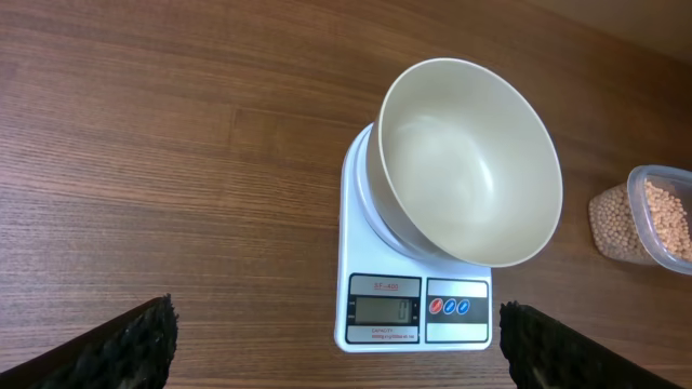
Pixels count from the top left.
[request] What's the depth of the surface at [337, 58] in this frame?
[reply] About 37.5 centimeters
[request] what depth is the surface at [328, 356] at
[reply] About 28.2 centimeters
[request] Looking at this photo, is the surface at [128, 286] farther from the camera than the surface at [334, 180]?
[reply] No
